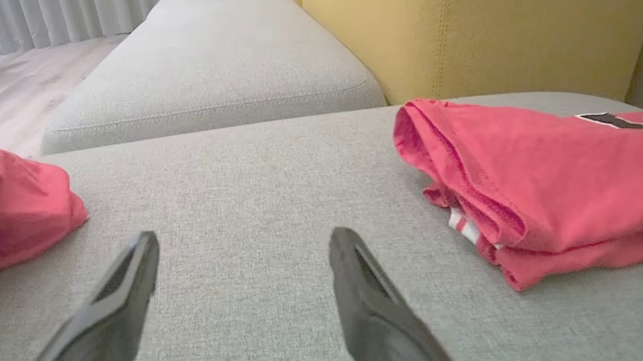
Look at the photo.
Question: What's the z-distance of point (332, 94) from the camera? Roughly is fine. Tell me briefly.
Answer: Its depth is about 0.66 metres.

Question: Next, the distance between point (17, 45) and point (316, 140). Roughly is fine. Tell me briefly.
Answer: approx 3.97 metres

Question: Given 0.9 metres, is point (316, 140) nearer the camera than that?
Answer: Yes.

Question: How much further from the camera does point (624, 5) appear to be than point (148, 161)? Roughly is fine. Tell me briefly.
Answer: Point (624, 5) is farther by 0.25 metres.

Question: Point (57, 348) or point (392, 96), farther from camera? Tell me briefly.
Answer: Point (392, 96) is further away.

